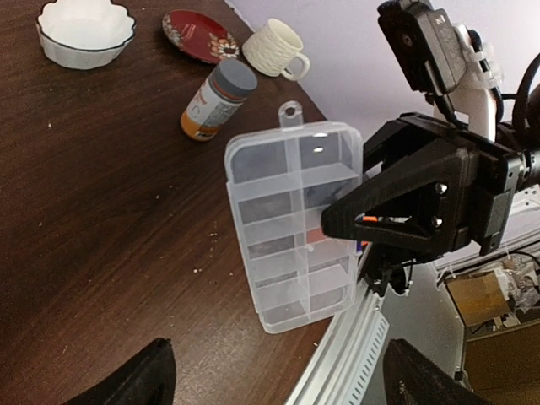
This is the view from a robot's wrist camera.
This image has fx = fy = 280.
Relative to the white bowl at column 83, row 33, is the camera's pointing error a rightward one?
Yes.
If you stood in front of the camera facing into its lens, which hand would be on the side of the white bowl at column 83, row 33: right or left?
Right.
